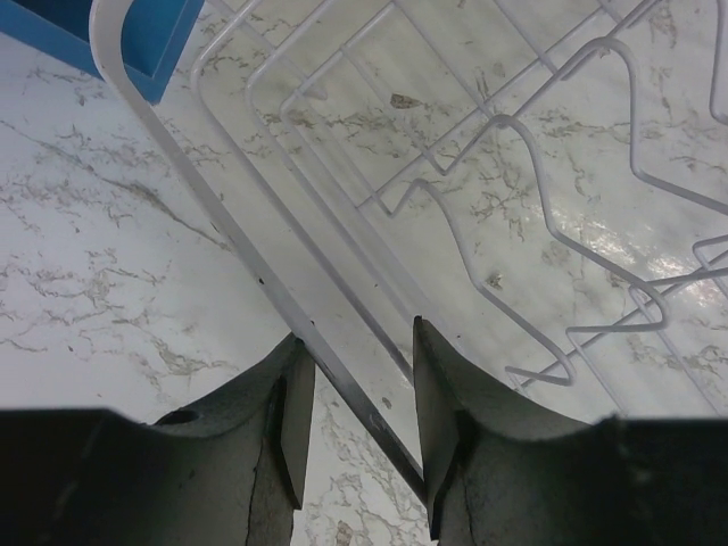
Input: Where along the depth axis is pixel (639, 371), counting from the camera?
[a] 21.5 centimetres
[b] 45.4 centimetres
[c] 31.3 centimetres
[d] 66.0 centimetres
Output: a
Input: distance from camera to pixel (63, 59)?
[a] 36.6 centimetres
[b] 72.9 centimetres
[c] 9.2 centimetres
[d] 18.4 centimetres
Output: d
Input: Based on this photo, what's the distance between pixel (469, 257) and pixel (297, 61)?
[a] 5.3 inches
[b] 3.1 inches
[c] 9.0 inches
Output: a
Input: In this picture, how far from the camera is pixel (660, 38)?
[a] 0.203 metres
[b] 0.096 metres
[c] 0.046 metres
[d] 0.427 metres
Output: a
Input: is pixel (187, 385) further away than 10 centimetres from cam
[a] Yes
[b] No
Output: a
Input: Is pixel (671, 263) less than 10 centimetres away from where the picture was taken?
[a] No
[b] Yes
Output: a
